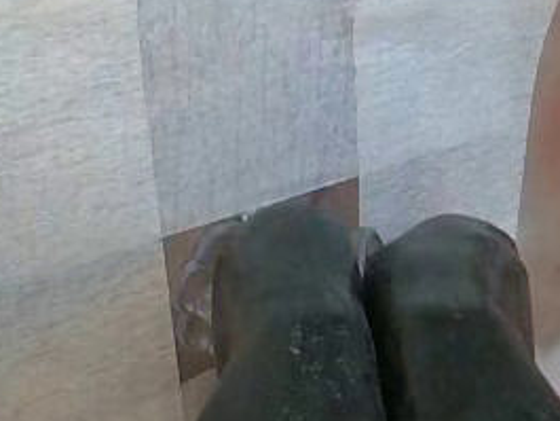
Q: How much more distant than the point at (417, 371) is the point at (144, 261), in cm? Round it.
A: 4 centimeters.
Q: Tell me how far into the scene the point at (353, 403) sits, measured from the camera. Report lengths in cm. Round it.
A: 6 centimeters.
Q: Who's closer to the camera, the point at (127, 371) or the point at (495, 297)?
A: The point at (495, 297).
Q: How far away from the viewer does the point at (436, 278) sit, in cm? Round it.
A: 9 centimeters.
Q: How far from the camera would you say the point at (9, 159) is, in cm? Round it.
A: 10 centimeters.
